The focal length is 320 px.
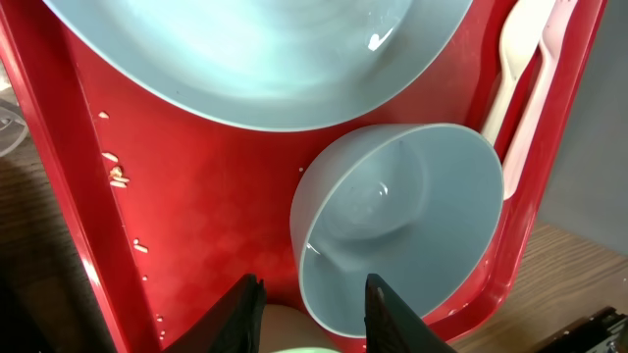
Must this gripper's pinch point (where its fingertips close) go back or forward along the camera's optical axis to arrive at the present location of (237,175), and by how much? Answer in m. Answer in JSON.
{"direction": "forward", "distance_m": 0.063}

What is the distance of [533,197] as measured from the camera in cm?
25.2

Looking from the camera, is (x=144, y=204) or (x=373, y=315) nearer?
(x=373, y=315)

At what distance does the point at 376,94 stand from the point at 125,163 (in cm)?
11.9

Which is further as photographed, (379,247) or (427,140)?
(379,247)

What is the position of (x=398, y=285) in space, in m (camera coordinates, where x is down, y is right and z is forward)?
(0.067, 0.052, 0.197)

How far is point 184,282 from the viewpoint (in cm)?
17.0

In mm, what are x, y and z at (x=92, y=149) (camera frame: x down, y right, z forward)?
(-11, -90, 128)

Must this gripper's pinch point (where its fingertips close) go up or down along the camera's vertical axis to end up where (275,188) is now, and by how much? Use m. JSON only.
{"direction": "up", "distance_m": 0.028}

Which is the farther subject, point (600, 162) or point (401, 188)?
point (600, 162)

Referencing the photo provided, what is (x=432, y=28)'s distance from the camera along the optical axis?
156mm

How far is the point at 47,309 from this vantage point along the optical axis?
0.15m

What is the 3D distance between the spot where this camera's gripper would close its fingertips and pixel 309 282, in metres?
0.07

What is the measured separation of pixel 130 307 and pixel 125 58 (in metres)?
0.12

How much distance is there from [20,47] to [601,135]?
337 millimetres

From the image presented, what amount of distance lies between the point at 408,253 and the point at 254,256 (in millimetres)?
99

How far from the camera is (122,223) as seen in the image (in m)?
0.14

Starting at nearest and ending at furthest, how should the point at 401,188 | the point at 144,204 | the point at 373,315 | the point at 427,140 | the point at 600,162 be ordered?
the point at 373,315 → the point at 144,204 → the point at 427,140 → the point at 401,188 → the point at 600,162

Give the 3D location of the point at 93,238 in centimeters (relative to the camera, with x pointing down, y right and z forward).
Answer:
(2.6, -9.3, 13.2)

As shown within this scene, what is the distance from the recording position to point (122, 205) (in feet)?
0.47

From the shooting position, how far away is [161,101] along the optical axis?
0.13 m

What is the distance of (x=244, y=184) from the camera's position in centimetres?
16.2

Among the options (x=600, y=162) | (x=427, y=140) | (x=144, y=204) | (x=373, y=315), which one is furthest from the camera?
(x=600, y=162)

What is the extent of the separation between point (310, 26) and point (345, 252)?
13.3 centimetres

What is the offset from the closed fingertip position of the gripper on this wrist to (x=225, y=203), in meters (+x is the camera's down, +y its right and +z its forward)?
(-0.020, -0.045, 0.066)

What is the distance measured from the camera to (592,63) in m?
0.23

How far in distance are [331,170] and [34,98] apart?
111mm
